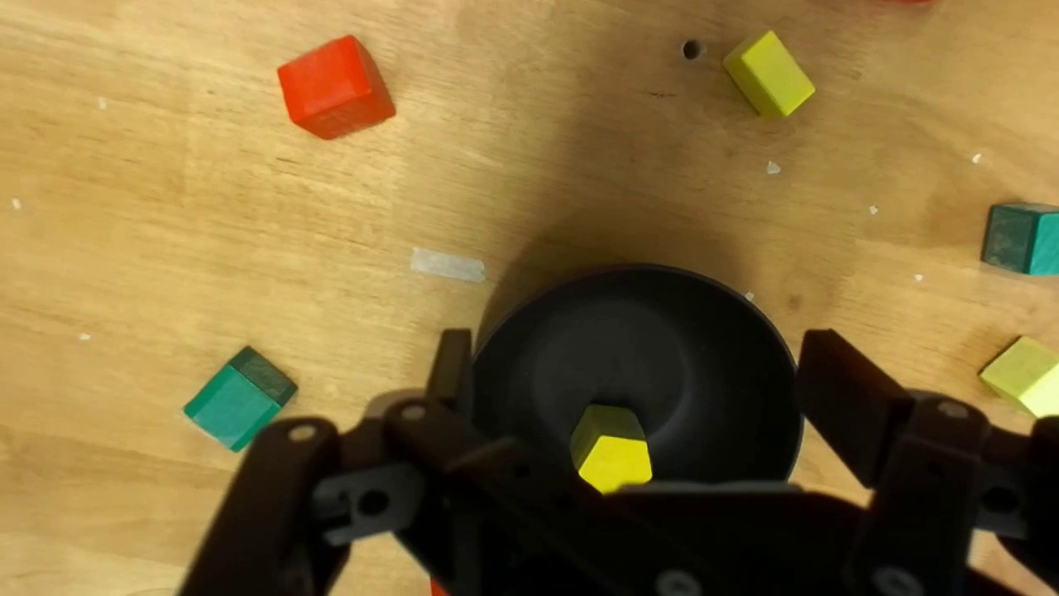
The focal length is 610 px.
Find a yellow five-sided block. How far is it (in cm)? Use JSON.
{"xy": [614, 462], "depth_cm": 32.3}
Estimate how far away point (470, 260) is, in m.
0.34
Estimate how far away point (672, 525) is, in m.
0.09
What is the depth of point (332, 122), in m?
0.29
